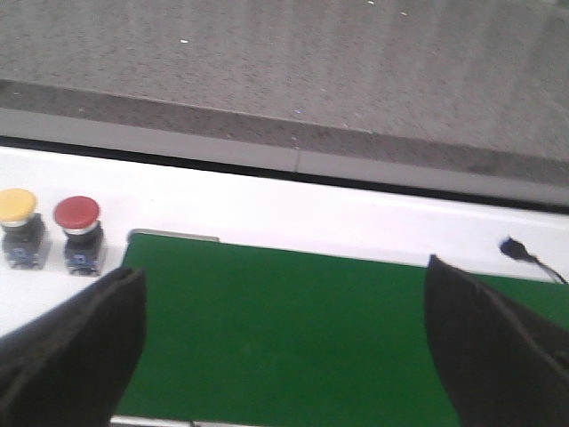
> If the yellow button at x=19, y=202 were knocked straight sideways toward the farther of the photo's left and right edges, which edge would it head for, left or right?
Right
> Would swinging the camera right bring the yellow button at x=19, y=202 closer to the middle of the image?
No
> Swinging the camera to the left, is the red button at x=76, y=213 lost from view earlier or later than the middle of the current shot?
Later
> If this photo were placed immediately to the left of another photo, would the red button at x=76, y=213 be closer to the join than to this photo's outer edge?
No
